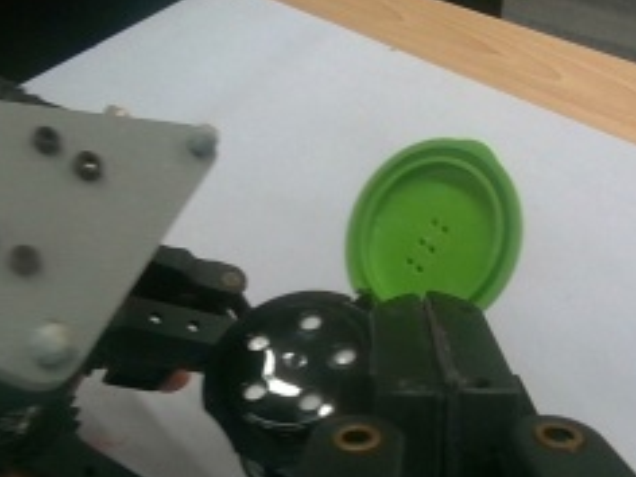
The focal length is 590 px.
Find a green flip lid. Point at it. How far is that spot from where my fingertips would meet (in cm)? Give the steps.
Where the fingertips would meet: pixel (414, 343), depth ≈ 11.2 cm
Green flip lid: pixel (435, 238), depth ≈ 12.4 cm
Forward = object depth − fingertip depth = 12.4 − 11.2 = 1.2 cm
Right of the fingertips ≈ 0.5 cm
Down from the fingertips ≈ -2.2 cm
Straight-line distance = √(forward² + right² + down²) = √(1.2² + 0.5² + (-2.2)²) = 2.6 cm
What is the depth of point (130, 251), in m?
0.077
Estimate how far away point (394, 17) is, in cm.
43.8
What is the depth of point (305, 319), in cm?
11.9
